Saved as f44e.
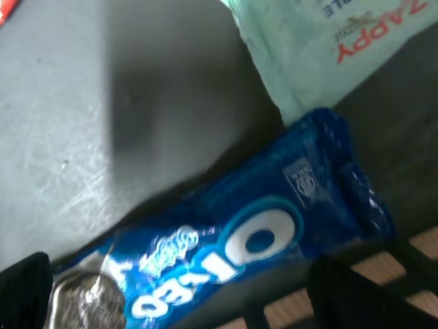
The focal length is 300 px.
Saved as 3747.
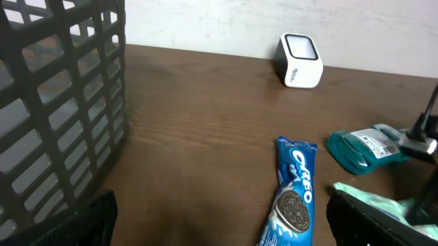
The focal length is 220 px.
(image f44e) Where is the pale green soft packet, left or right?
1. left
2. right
2. right
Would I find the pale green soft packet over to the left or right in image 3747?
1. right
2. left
1. right
